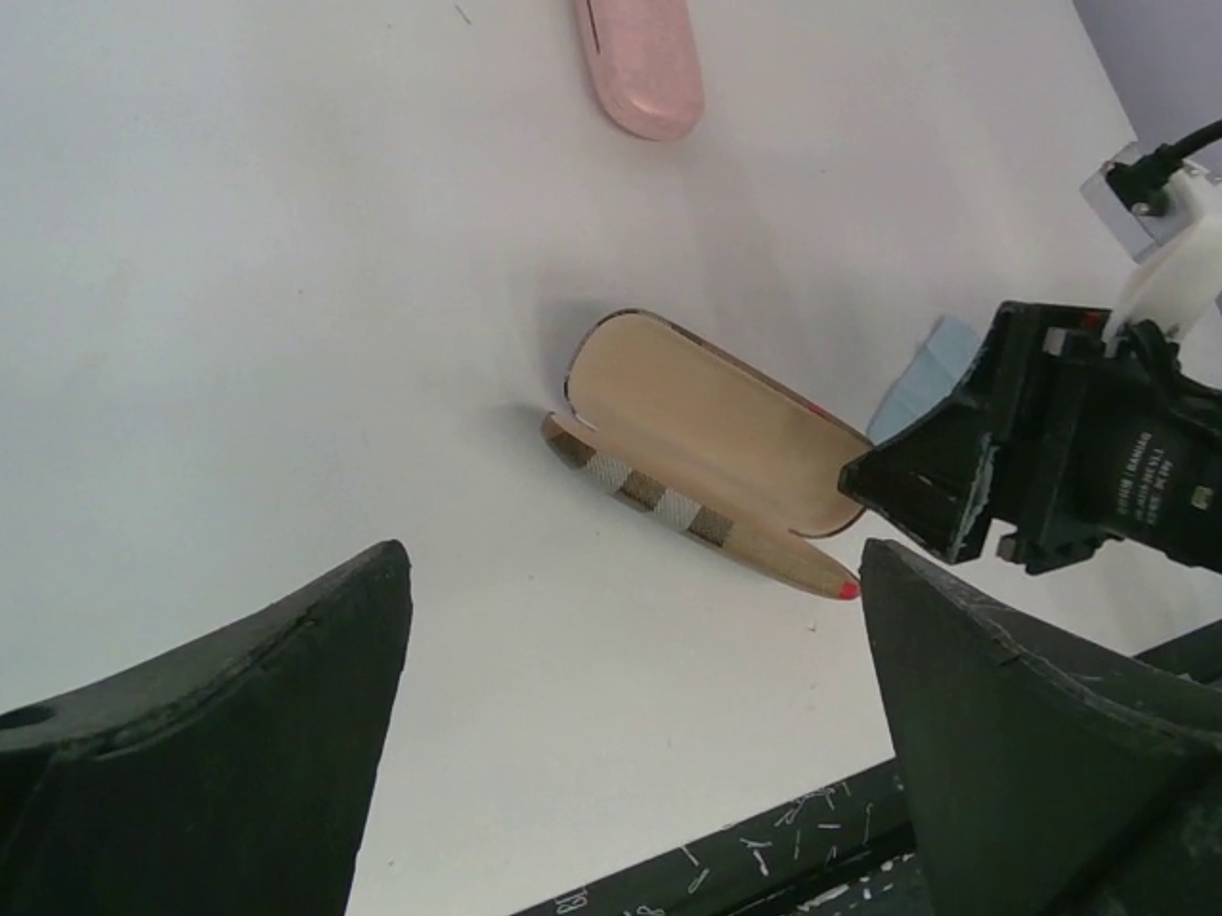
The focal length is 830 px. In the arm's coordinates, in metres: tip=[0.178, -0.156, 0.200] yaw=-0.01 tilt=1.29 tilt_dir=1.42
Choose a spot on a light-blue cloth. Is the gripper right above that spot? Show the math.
Light-blue cloth: at (930, 377)
Going straight down, the gripper lands at: (419, 683)
Error right in the image: about 0.286 m
Error up in the image: about 0.192 m
Image right, in the arm's axes = (cos(yaw), sin(yaw)) = (cos(-0.01), sin(-0.01)) = (1.000, -0.010)
Image up, in the arm's axes = (-sin(yaw), cos(yaw)) = (0.010, 1.000)
Move = error right * image right + error up * image up = 0.286 * (1.000, -0.010) + 0.192 * (0.010, 1.000) = (0.288, 0.189) m
New position = tip + move = (0.178, -0.156) + (0.288, 0.189) = (0.466, 0.033) m
Length of the move = sqrt(0.288^2 + 0.189^2) = 0.344 m
Lined up (within 0.02 m)? 0.344 >= 0.02, so no
